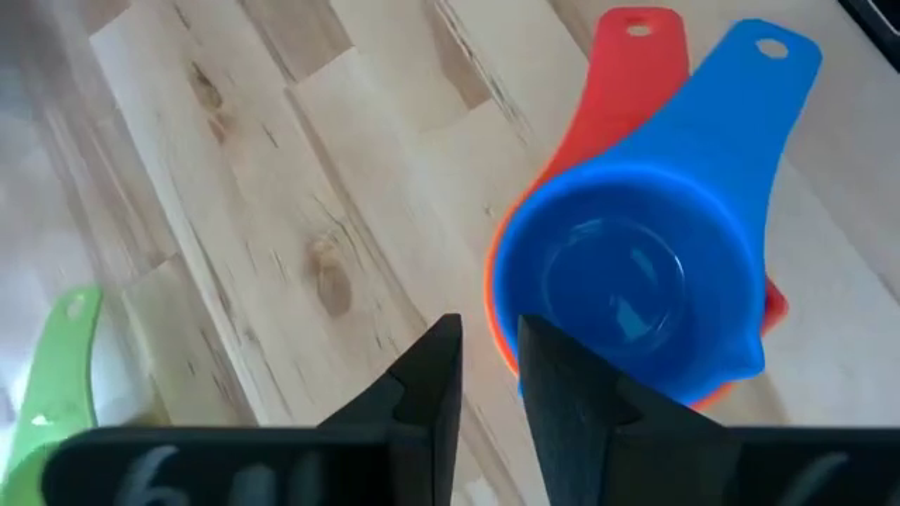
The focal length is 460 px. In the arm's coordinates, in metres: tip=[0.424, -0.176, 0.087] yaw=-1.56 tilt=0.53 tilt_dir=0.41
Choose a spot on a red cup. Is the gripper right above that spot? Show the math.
Red cup: pixel (636, 63)
Spot straight below the gripper: (525, 329)
Gap right in the image ≈ 0.042 m
Gap up in the image ≈ 0.088 m
Image right, in the arm's axes = (cos(yaw), sin(yaw)) = (cos(-1.56), sin(-1.56)) = (0.011, -1.000)
Image up, in the arm's axes = (-sin(yaw), cos(yaw)) = (1.000, 0.011)
Move = gap right * image right + gap up * image up = 0.042 * (0.011, -1.000) + 0.088 * (1.000, 0.011) = (0.088, -0.041) m
New position = tip + move = (0.424, -0.176) + (0.088, -0.041) = (0.512, -0.217) m
Distance to move = sqrt(0.088^2 + (-0.041)^2) = 0.097 m
Lined up (within 0.02 m)? 0.097 >= 0.02, so no
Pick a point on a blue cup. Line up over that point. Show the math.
Blue cup: pixel (626, 287)
Spot straight below the gripper: (525, 329)
Gap right in the image ≈ 0.036 m
Gap up in the image ≈ 0.014 m
Image right, in the arm's axes = (cos(yaw), sin(yaw)) = (cos(-1.56), sin(-1.56)) = (0.011, -1.000)
Image up, in the arm's axes = (-sin(yaw), cos(yaw)) = (1.000, 0.011)
Move = gap right * image right + gap up * image up = 0.036 * (0.011, -1.000) + 0.014 * (1.000, 0.011) = (0.014, -0.036) m
New position = tip + move = (0.424, -0.176) + (0.014, -0.036) = (0.438, -0.212) m
Distance to move = sqrt(0.014^2 + (-0.036)^2) = 0.039 m
Lined up to begin with (within 0.02 m)? 0.039 >= 0.02, so no
